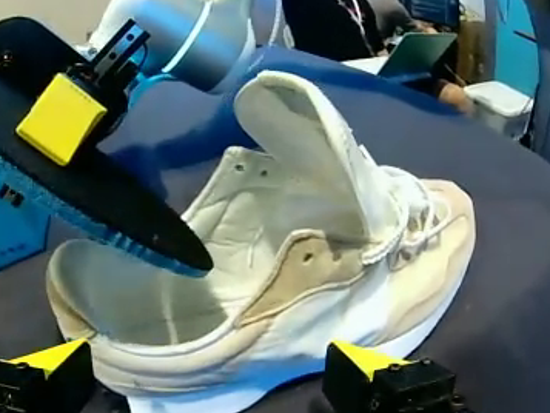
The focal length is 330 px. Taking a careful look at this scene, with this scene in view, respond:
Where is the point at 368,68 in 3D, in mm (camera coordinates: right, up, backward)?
(384, 530, -1157)

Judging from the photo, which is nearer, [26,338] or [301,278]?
[301,278]

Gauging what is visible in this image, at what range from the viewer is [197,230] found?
7.13 inches

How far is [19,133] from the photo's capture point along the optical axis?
7.5 centimetres

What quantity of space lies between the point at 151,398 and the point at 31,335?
0.163 metres

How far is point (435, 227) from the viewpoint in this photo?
182 mm

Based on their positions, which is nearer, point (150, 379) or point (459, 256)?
point (150, 379)

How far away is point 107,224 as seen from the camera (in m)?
0.081

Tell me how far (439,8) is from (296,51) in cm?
192.6

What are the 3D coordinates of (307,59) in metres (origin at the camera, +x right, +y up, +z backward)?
(0.097, 0.379, -0.785)

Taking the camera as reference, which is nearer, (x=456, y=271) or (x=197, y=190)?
(x=456, y=271)

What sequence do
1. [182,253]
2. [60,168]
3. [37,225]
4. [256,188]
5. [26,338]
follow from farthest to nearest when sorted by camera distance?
[37,225] > [26,338] > [256,188] > [182,253] > [60,168]

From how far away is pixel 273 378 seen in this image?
0.161 m

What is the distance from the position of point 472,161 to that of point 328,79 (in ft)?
1.199

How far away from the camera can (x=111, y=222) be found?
0.277ft

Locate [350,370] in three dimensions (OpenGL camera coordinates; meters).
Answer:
(0.026, -0.051, -0.093)

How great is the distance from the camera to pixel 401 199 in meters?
0.168

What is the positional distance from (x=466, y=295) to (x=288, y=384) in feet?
0.499

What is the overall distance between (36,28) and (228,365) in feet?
0.720

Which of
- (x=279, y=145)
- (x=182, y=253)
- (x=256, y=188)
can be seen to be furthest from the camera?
(x=256, y=188)

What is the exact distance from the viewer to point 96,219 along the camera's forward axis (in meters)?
0.079

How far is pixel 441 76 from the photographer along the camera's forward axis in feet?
3.965

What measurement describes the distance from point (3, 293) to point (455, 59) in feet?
9.580
